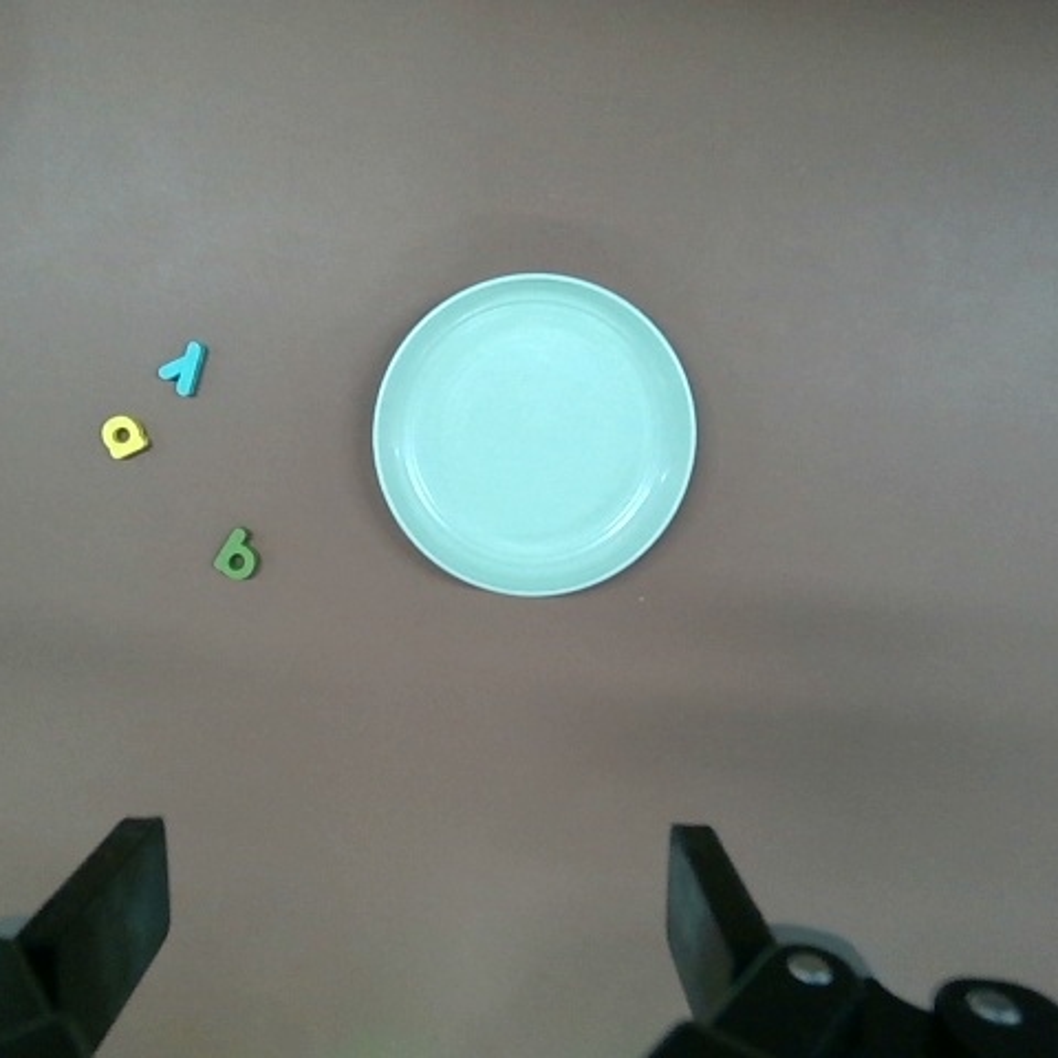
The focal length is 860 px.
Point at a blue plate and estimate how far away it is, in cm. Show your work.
Location: (536, 417)
Edges: (373, 434), (695, 434)
Span in the image = 695 − 373 = 322 px
Real span ≈ 19.8 cm
Depth = focal length × real span ÷ span in the image = 860 × 19.8 ÷ 322 = 52.9 cm
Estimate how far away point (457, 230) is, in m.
0.529
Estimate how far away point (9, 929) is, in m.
0.620
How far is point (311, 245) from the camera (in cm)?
53.3
